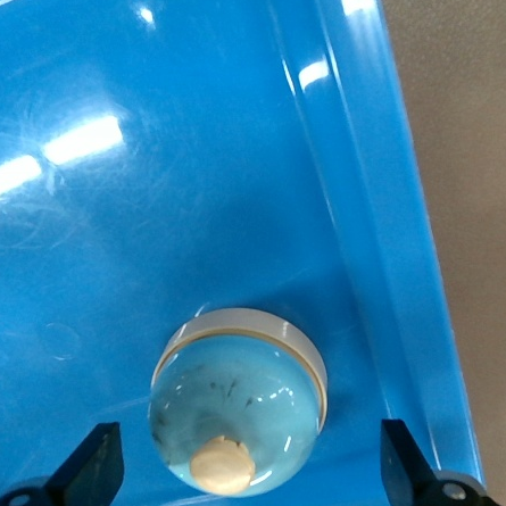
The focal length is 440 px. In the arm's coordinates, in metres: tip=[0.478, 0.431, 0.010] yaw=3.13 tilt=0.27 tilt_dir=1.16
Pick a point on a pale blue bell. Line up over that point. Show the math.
Pale blue bell: pixel (238, 405)
Going straight down, the gripper lands at: (251, 429)
Gap right in the image ≈ 0.000 m
Gap up in the image ≈ 0.028 m
Image right, in the arm's axes = (cos(yaw), sin(yaw)) = (cos(3.13), sin(3.13)) = (-1.000, 0.012)
Image up, in the arm's axes = (-sin(yaw), cos(yaw)) = (-0.012, -1.000)
Move = gap right · image right + gap up · image up = 0.000 · (-1.000, 0.012) + 0.028 · (-0.012, -1.000) = (0.000, -0.028) m
New position = tip + move = (0.478, 0.431) + (0.000, -0.028) = (0.478, 0.403) m
Distance to move = √(0.000² + (-0.028)²) = 0.028 m
Lined up before moving (within 0.02 m)? 0.028 ≥ 0.02, so no
